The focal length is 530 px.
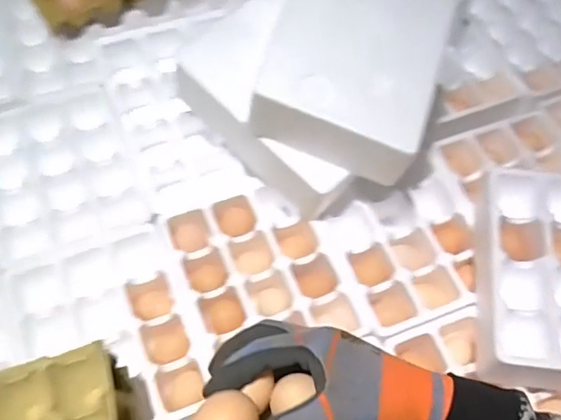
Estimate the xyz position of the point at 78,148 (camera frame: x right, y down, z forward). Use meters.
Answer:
(-0.262, -0.074, 0.732)

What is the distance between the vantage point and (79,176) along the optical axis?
0.710 m

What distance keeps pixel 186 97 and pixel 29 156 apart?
0.744 ft

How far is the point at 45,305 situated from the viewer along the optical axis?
613 millimetres

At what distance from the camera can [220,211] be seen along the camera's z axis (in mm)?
670

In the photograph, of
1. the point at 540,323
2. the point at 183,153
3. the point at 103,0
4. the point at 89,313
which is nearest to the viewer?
the point at 540,323

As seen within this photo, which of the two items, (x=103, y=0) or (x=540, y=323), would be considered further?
(x=103, y=0)

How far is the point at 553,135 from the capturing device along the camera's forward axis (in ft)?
2.410

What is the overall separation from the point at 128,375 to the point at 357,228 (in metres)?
0.316

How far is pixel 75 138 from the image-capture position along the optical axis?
2.436 ft

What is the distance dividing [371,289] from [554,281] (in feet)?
0.650

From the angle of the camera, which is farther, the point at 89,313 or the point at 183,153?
the point at 183,153

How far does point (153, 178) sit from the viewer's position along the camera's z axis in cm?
69.7

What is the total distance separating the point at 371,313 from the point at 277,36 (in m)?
0.316

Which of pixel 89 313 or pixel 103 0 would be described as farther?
pixel 103 0

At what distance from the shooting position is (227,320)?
0.598m

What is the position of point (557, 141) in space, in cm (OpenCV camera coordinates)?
(38.5, -9.2, 73.4)

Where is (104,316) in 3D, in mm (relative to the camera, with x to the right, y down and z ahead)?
(-200, 125, 606)

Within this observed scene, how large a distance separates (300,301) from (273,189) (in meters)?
0.157

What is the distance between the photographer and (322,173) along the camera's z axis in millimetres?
613

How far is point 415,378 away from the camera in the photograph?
1.112ft

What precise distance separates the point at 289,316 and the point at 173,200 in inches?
8.25

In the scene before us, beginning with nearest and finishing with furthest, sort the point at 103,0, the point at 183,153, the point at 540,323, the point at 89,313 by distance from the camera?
the point at 540,323, the point at 89,313, the point at 183,153, the point at 103,0
